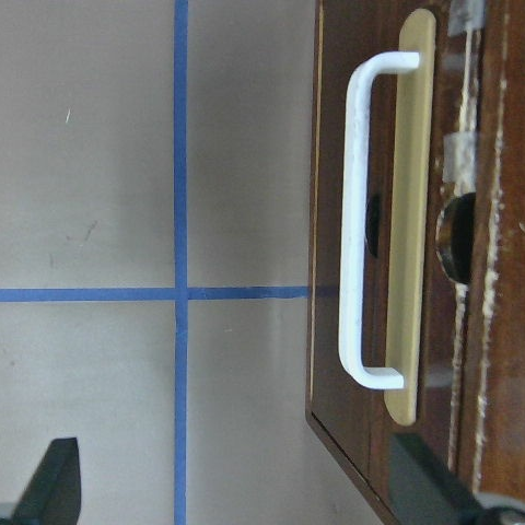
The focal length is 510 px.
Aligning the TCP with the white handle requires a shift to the right.
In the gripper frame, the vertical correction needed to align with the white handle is 14.3 centimeters up.
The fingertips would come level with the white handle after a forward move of 9.9 centimeters.
